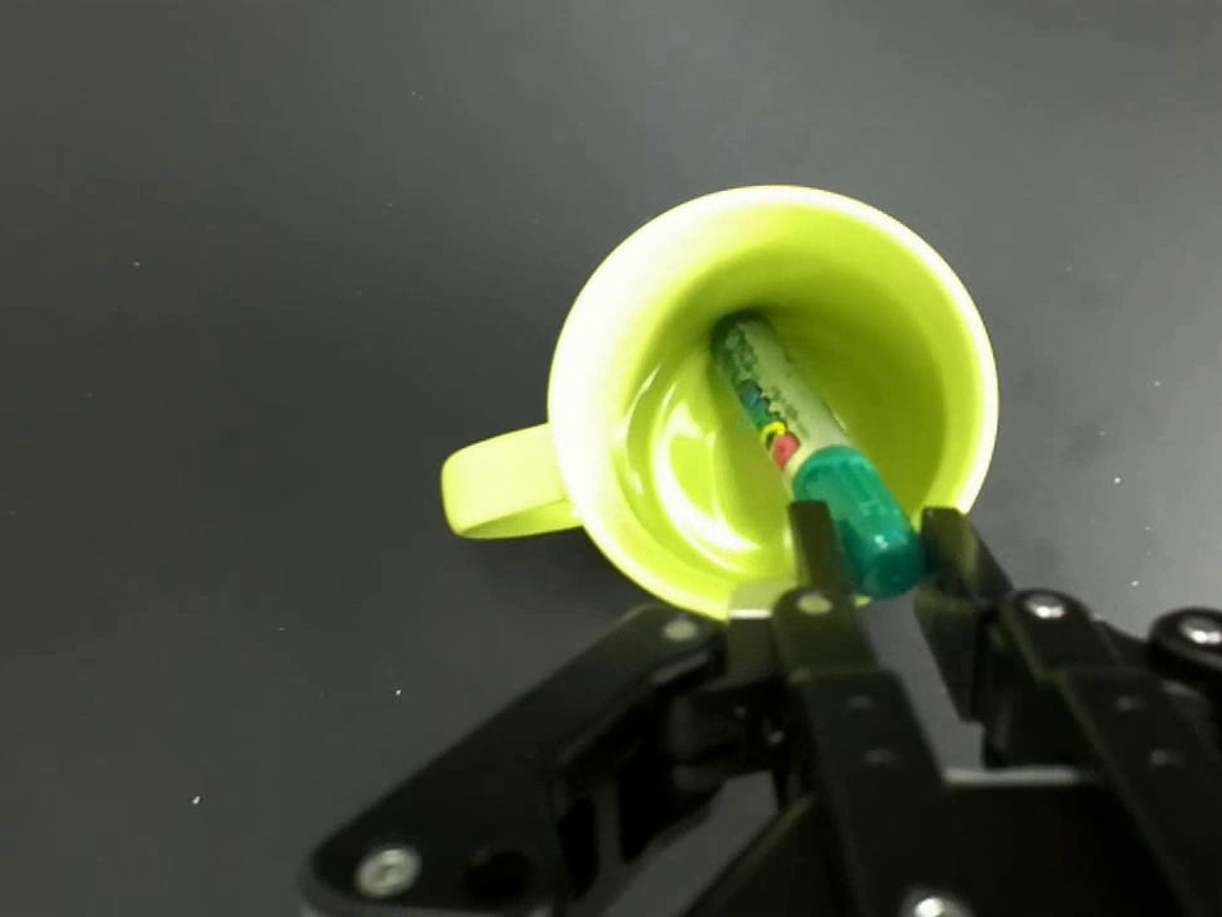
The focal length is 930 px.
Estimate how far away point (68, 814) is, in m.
0.285
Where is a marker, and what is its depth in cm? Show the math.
Pixel: (824, 466)
Opposite edges: (784, 476), (846, 433)
Apparent size = √((846 - 784)² + (476 - 433)²) = 75 px
Physical size ≈ 1.6 cm
Distance from the camera = focal length · physical size / apparent size = 930 · 1.6 / 75 = 19.8 cm
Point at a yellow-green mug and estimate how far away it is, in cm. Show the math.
Pixel: (738, 259)
Opposite edges: (448, 521), (967, 294)
Apparent size = √((967 - 448)² + (521 - 294)²) = 566 px
Physical size ≈ 12.1 cm
Distance from the camera = focal length · physical size / apparent size = 930 · 12.1 / 566 = 19.9 cm
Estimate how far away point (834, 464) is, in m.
0.182
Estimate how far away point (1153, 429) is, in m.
0.265
